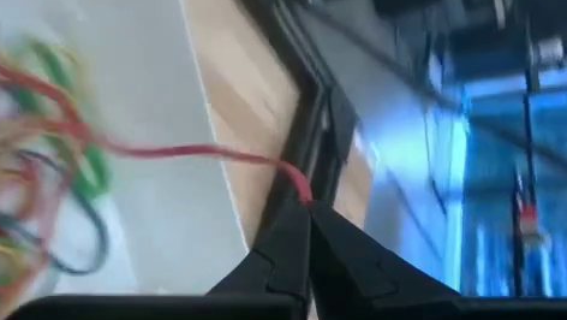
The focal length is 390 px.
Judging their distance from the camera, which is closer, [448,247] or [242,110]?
[242,110]

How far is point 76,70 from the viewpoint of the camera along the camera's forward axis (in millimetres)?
188

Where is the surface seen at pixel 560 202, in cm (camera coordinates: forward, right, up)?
(343.4, 237.0, -36.4)

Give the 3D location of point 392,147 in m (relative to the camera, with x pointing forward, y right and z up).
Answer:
(3.033, 0.827, 0.098)

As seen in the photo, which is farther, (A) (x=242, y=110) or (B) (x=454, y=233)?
(B) (x=454, y=233)

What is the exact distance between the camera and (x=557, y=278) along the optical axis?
3192 millimetres

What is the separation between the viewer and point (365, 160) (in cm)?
51.5

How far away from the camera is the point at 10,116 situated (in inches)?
6.44

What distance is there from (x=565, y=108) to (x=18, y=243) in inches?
172.68

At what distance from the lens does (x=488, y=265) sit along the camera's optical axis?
344.7 cm

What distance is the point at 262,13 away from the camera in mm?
321

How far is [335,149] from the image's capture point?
0.394m

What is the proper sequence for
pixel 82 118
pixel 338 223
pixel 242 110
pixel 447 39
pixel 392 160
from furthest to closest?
pixel 447 39
pixel 392 160
pixel 242 110
pixel 82 118
pixel 338 223

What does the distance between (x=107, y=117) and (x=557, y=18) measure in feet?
12.390

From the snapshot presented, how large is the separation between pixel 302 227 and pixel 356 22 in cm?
269.9

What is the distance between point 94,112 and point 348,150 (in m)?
0.275

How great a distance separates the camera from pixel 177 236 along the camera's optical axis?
0.659 ft
